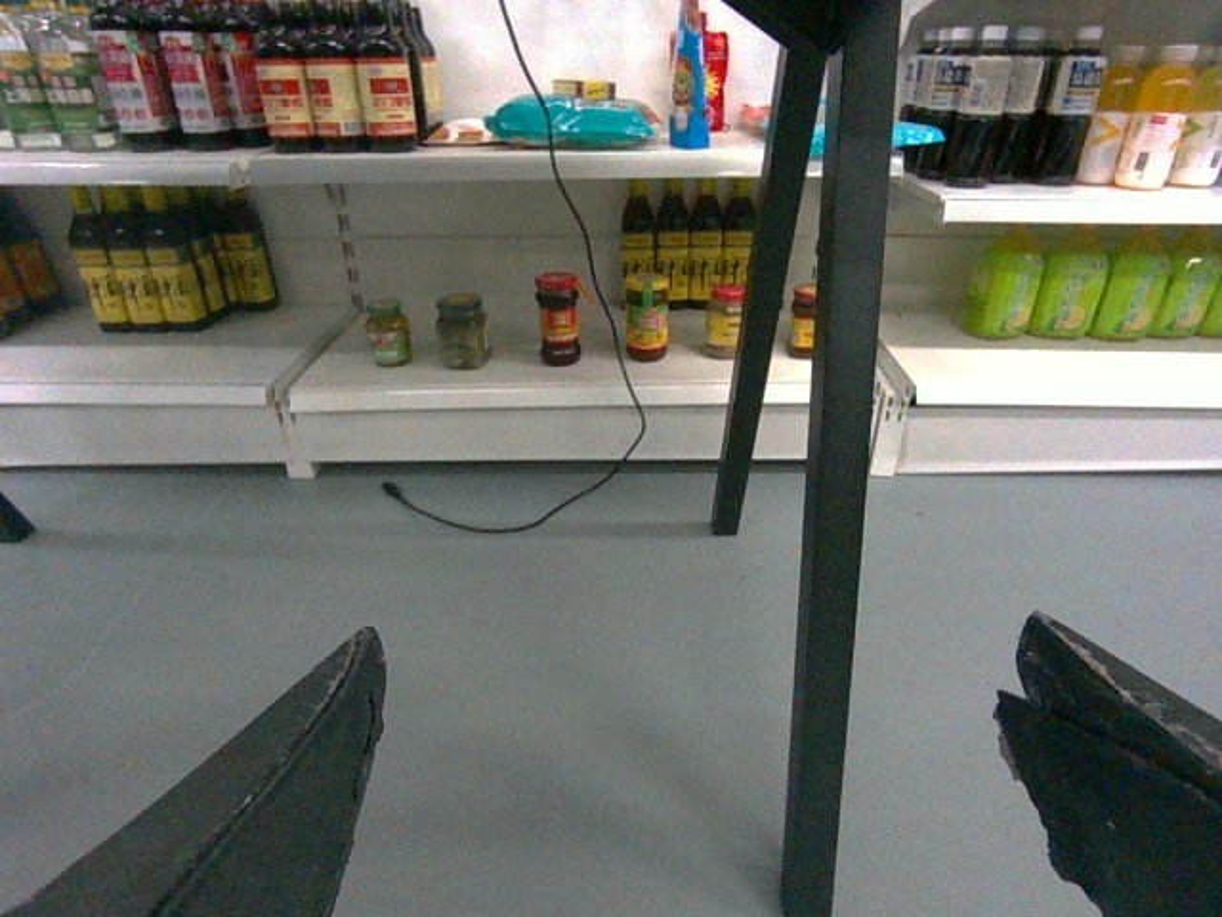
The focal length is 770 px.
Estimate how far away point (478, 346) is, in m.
1.206
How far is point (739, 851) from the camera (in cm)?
68.1
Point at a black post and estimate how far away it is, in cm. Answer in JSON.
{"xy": [854, 170], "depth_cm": 48.6}
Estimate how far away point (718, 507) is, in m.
1.078
